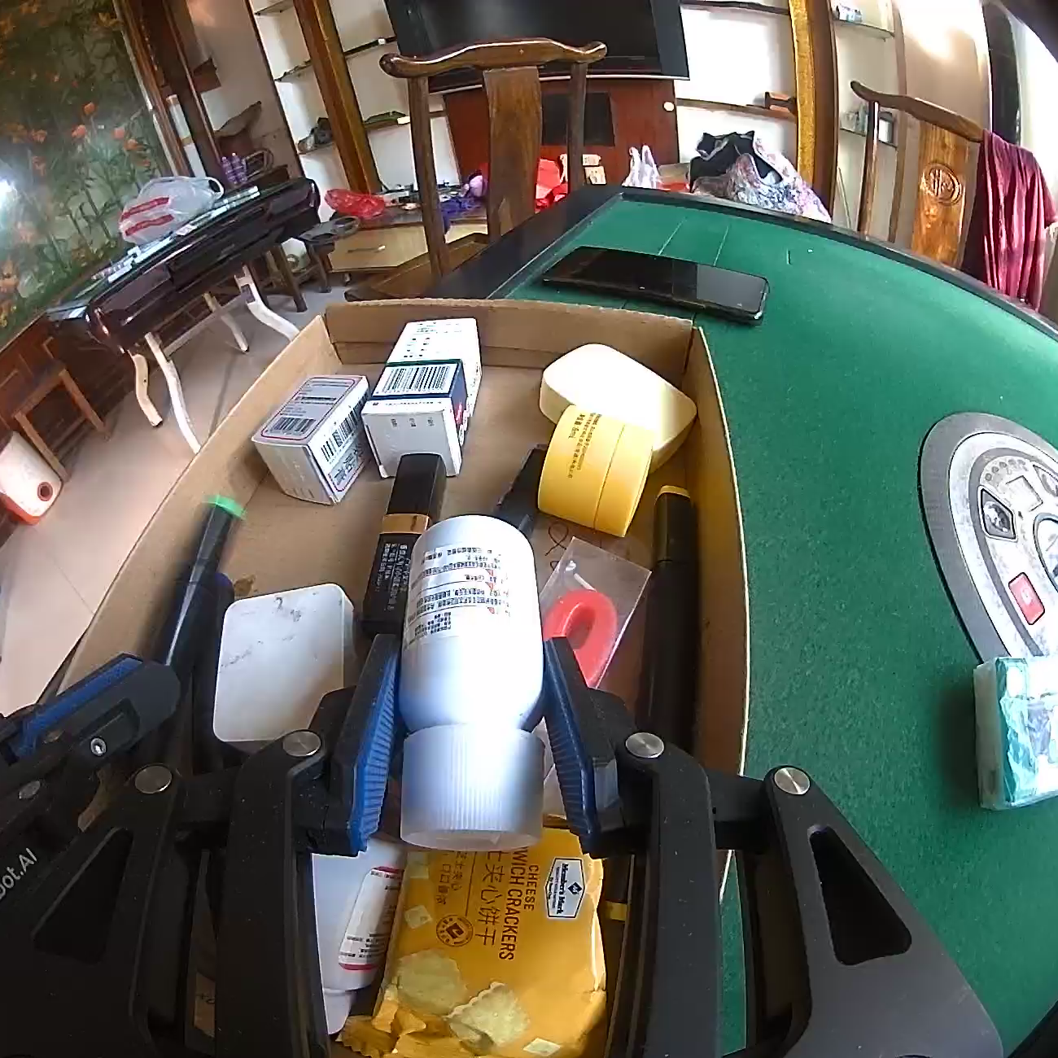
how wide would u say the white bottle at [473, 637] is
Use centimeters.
Around 3.0 cm, I'd say.

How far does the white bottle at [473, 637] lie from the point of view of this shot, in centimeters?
The camera is 10.1 cm from the white bottle at [473, 637].

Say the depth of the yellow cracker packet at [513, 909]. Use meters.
I'd say 0.084 m.

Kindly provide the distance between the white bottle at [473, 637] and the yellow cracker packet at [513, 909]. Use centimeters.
Estimated: 6.2 cm.

